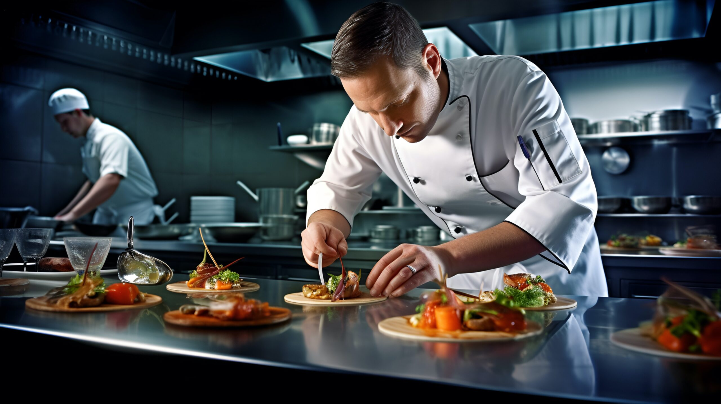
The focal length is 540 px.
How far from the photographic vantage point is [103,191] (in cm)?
397

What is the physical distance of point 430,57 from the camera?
4.86 feet

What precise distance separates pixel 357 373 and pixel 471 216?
4.10 feet

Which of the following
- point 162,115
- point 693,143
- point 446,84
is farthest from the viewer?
point 162,115

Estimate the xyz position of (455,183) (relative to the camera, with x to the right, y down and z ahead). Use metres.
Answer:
(0.31, -0.06, 1.75)

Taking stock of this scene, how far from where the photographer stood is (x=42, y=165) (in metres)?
4.53

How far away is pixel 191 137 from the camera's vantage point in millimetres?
5297

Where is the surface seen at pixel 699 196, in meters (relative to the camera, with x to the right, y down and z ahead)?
(2.06, -0.04, 3.29)

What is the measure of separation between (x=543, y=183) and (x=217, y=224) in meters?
2.56

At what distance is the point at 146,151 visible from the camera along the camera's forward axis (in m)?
5.08

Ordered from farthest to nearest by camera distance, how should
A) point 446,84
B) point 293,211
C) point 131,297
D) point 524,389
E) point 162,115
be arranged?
1. point 162,115
2. point 293,211
3. point 446,84
4. point 131,297
5. point 524,389

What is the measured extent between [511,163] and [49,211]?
13.8ft

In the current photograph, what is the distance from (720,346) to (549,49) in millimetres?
2783

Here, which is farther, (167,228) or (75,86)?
(75,86)

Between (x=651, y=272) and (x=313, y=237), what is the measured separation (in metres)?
1.94

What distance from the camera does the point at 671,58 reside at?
142 inches

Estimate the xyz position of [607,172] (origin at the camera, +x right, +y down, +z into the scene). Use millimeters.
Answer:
(1692, -203, 3719)

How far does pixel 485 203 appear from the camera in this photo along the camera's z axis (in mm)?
1775

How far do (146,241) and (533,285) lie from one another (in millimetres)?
2928

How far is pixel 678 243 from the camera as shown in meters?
3.13

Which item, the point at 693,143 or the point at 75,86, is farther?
the point at 75,86

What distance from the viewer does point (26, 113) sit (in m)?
4.46

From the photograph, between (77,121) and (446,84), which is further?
(77,121)
